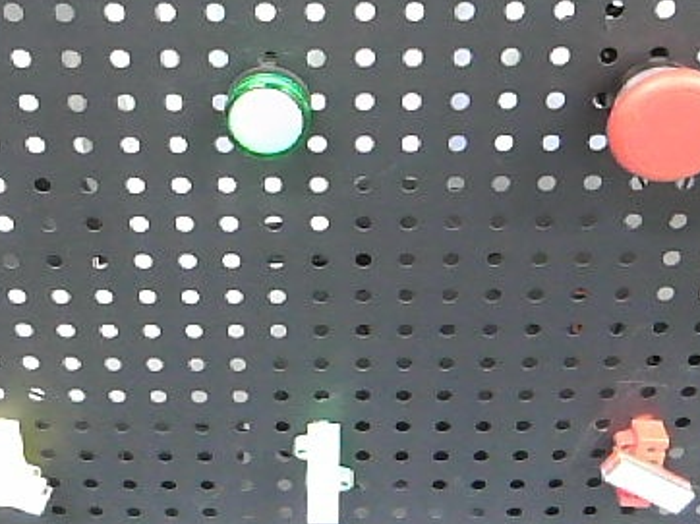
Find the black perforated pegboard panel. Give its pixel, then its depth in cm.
(196, 138), 32.1 cm
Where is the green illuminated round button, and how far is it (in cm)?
(267, 111), 30.2 cm
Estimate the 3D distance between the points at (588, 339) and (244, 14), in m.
0.178
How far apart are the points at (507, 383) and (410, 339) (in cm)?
4.3
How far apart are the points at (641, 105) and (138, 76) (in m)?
0.159
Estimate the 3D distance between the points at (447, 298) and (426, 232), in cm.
2.9
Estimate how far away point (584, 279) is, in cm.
34.6
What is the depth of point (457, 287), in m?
0.346
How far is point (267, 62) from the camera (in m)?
0.309
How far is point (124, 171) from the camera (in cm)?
32.5
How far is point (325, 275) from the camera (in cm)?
34.6
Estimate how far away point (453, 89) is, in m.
0.313
